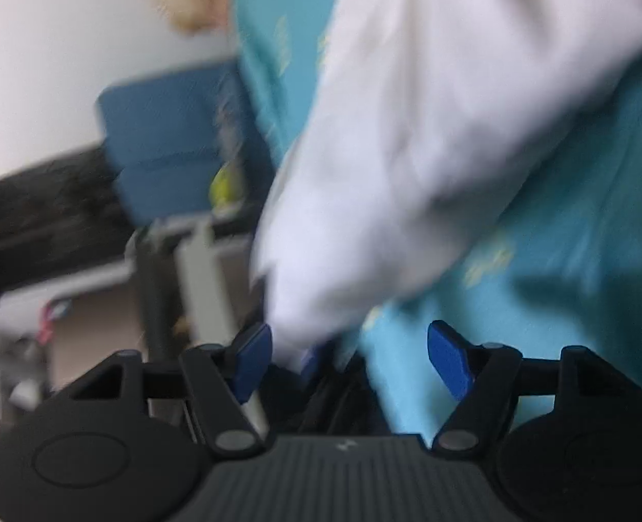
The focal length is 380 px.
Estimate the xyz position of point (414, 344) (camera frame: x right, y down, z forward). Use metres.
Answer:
(0.073, 0.067, 0.291)

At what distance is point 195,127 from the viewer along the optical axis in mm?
1361

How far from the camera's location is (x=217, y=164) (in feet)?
4.876

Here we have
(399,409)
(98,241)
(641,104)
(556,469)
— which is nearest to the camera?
(556,469)

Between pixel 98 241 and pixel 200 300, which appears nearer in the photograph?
pixel 200 300

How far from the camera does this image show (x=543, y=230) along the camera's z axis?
0.134 meters

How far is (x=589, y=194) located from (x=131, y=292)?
246.0cm

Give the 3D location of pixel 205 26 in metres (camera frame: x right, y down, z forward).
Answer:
(-0.333, -0.638, 0.874)

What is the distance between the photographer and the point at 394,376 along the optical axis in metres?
0.357

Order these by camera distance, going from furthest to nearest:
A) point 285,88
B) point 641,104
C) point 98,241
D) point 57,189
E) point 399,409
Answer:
point 98,241, point 57,189, point 285,88, point 399,409, point 641,104

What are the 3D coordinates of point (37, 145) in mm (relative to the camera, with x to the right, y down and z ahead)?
(-1200, -453, 1212)

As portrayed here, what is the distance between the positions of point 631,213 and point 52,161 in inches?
71.19

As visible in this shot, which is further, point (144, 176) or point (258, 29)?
point (144, 176)

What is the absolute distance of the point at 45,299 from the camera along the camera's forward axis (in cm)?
206.0

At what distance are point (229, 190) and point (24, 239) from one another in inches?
56.64

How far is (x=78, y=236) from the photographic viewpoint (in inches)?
72.00

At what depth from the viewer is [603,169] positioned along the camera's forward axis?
9.8 cm

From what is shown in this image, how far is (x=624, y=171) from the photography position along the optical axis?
90mm

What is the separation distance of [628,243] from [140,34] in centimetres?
141.3

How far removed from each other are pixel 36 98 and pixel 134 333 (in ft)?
4.737

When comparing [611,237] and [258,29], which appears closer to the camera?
[611,237]

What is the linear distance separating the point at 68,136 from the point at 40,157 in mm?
181

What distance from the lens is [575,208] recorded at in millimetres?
115
